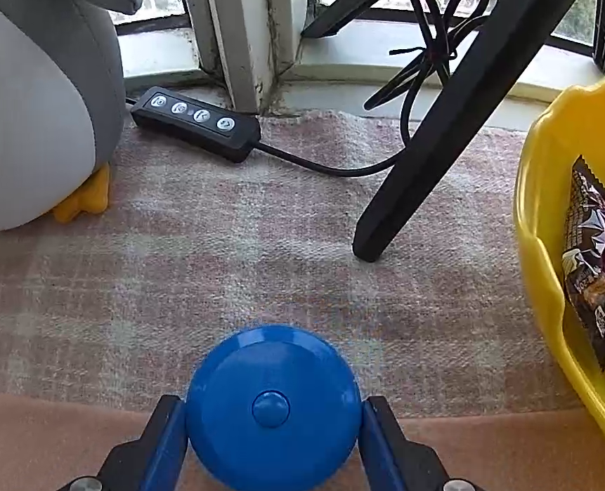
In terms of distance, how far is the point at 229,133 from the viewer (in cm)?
18.7

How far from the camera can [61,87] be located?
0.127 m

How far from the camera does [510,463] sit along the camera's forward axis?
12.4cm

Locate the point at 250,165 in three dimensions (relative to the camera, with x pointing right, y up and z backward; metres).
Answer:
(-0.023, 0.036, -0.190)

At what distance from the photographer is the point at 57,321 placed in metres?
0.153

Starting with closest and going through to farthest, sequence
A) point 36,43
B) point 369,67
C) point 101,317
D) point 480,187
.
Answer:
point 36,43, point 101,317, point 480,187, point 369,67

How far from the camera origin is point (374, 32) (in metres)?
0.211

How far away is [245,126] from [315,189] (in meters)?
0.043

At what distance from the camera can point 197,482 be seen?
0.123m

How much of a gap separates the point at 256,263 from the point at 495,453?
0.367 feet

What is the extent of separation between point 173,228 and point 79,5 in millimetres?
98

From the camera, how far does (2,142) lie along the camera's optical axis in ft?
0.421

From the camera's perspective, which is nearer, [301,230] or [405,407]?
[405,407]

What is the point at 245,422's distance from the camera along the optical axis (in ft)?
0.342

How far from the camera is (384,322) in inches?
5.98

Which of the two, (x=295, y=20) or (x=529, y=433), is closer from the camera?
(x=529, y=433)

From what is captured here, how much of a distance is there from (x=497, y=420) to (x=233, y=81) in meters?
0.177

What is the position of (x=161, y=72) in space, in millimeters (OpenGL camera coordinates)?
(-71, 92, -206)

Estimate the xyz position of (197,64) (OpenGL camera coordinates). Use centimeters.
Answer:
(-5.3, 9.5, -20.8)

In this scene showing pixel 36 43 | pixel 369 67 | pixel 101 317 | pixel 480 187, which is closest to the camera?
pixel 36 43

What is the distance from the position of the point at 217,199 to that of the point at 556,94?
0.193m

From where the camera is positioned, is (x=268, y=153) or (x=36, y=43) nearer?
(x=36, y=43)

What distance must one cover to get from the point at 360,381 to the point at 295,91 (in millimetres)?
143
